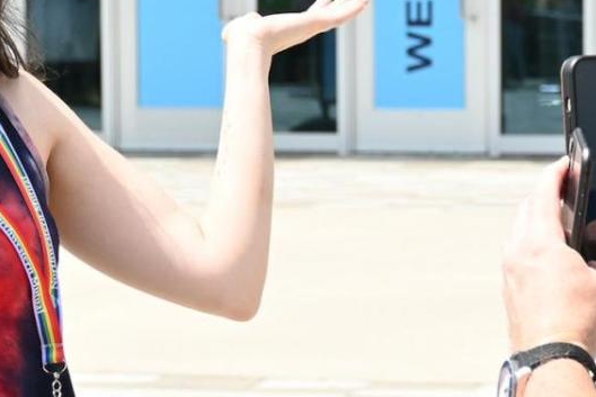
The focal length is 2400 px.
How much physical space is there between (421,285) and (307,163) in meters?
6.18

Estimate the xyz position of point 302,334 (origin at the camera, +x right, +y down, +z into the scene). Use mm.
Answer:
(17, 534, 9452)

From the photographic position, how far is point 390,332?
9500 millimetres

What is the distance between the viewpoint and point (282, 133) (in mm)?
17494

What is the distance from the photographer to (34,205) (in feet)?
9.57

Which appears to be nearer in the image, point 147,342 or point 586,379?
point 586,379

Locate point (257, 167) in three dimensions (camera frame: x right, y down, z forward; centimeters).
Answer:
(-5, -4, 324)

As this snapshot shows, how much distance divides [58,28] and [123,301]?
24.7 ft

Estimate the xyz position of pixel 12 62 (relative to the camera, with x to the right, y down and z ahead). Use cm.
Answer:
(-37, -18, 312)

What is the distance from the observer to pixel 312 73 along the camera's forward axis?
17.4 metres

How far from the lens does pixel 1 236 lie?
9.34 ft

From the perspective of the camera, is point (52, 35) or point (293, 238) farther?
point (52, 35)

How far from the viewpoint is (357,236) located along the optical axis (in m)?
12.6

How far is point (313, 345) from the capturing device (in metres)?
9.17

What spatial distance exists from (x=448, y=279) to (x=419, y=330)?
1.45 metres

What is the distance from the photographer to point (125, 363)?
882cm

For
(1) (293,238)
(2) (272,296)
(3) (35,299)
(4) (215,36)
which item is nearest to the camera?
(3) (35,299)

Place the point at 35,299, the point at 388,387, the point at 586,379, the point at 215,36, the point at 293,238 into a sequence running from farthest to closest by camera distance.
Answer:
the point at 215,36
the point at 293,238
the point at 388,387
the point at 35,299
the point at 586,379

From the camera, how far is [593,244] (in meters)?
2.39

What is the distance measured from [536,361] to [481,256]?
31.2ft

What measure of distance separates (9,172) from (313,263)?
8659 millimetres

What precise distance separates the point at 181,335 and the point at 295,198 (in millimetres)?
5114
